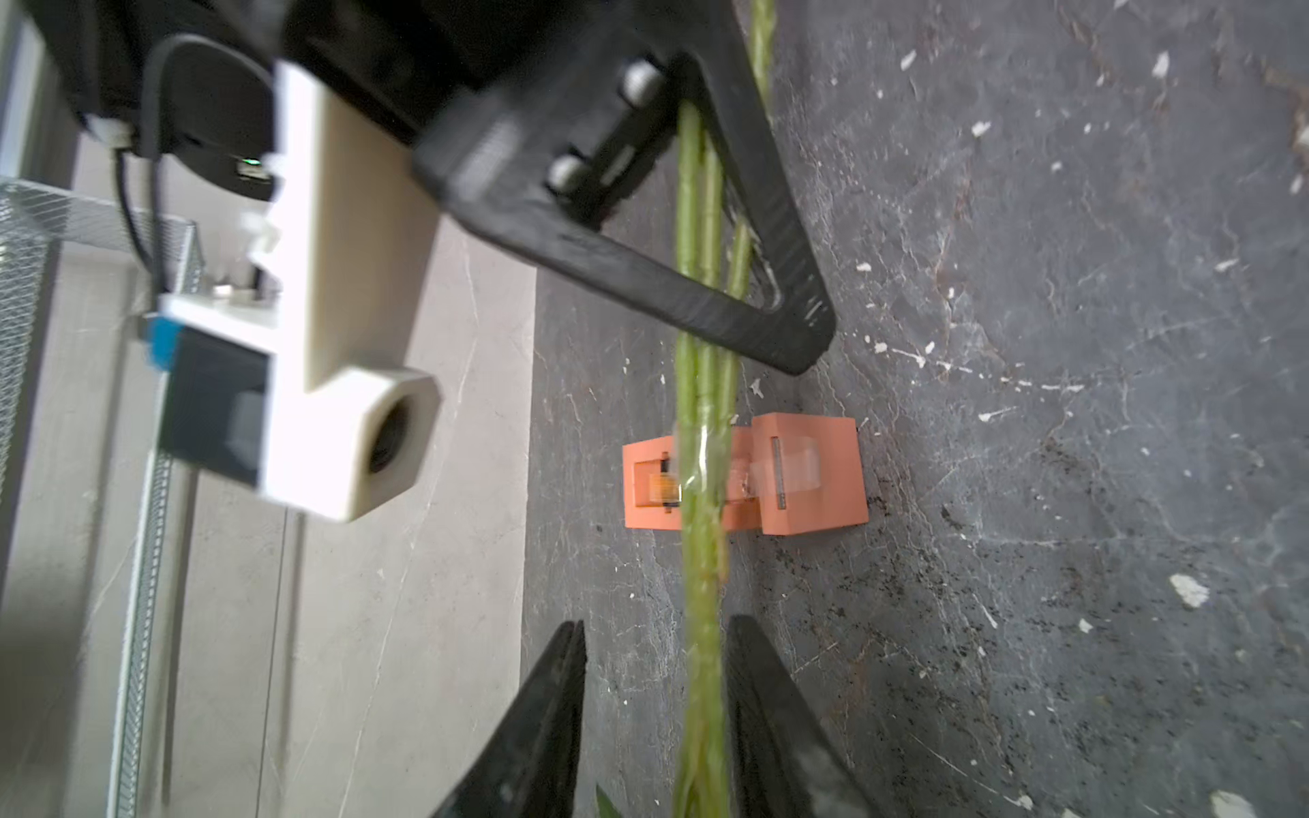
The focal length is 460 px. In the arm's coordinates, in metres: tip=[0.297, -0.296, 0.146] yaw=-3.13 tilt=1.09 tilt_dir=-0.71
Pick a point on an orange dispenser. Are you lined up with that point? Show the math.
Orange dispenser: at (793, 472)
Where the gripper would land if lowered vertically: (717, 633)
Error right in the picture: about -0.034 m (measured in the arm's xy plane; from this camera angle, the point appears right of the landing spot)
Error up in the picture: about 0.033 m
Picture right, in the arm's axes = (cos(yaw), sin(yaw)) = (cos(-3.13), sin(-3.13)) = (-1.000, -0.012)
Picture up, in the arm's axes = (-sin(yaw), cos(yaw)) = (0.012, -1.000)
Move = error right * picture right + error up * picture up = -0.034 * (-1.000, -0.012) + 0.033 * (0.012, -1.000) = (0.034, -0.033) m
New position = tip + move = (0.297, -0.296) + (0.034, -0.033) = (0.331, -0.329) m
Distance to move = sqrt(0.034^2 + (-0.033)^2) = 0.047 m
Lined up (within 0.02 m)? 0.047 >= 0.02, so no
